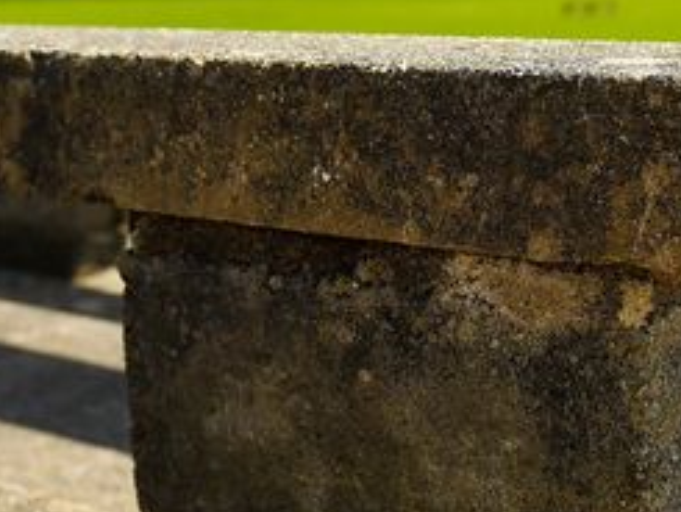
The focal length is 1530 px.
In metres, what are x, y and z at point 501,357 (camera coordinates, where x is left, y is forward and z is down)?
(-0.23, 2.15, 0.14)

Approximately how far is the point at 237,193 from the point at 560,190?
1.88 ft

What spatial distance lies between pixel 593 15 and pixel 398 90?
32.6 metres

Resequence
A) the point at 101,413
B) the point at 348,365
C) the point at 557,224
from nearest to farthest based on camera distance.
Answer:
1. the point at 557,224
2. the point at 348,365
3. the point at 101,413

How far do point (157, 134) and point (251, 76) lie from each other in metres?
0.22

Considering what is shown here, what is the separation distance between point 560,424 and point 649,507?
17 cm

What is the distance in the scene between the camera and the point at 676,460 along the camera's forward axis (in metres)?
2.08

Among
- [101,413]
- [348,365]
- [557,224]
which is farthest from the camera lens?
[101,413]

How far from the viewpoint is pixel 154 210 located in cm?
249

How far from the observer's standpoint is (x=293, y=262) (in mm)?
2407

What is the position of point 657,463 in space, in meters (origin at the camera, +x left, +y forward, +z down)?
(-0.42, 2.04, 0.28)

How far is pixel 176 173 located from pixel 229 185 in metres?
0.11

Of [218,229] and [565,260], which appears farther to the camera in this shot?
[218,229]

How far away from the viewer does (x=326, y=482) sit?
2.43 m

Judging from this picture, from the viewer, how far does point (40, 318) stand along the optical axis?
6093 millimetres

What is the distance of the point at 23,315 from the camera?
6118 mm

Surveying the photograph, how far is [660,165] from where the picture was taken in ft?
6.24

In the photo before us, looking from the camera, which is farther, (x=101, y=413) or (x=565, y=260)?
(x=101, y=413)

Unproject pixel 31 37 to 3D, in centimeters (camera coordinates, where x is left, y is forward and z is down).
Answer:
(55, 281, -40)

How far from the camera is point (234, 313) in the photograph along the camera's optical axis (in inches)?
98.2

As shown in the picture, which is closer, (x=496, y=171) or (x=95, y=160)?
(x=496, y=171)

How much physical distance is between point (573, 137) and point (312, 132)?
17.5 inches

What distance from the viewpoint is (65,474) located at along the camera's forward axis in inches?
167
